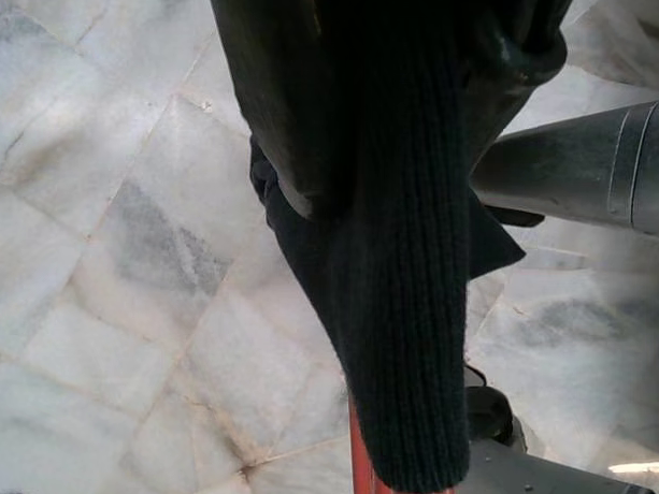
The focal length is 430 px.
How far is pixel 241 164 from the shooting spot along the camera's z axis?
2.529 feet

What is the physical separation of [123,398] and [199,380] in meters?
0.144

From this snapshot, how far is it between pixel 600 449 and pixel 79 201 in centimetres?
110.5

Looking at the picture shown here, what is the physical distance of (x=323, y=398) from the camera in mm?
801

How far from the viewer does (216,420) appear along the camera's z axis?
80.0 centimetres

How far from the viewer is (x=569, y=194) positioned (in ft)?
0.948

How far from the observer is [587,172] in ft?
0.896

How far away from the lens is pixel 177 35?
74.9 centimetres

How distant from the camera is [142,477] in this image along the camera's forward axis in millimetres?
797

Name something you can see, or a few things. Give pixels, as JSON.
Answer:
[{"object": "red bar", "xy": [362, 481]}, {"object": "garment", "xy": [406, 261]}]

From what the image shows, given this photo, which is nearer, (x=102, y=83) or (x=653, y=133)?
(x=653, y=133)

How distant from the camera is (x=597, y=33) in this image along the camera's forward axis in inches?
33.16

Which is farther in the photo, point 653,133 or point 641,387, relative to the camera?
point 641,387

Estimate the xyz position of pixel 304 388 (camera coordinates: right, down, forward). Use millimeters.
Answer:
(-47, 267, 804)

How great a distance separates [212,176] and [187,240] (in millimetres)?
122

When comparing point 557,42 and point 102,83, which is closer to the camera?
point 557,42

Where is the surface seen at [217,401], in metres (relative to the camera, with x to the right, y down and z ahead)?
(-0.210, 0.290, 0.798)

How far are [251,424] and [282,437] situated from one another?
0.065 meters
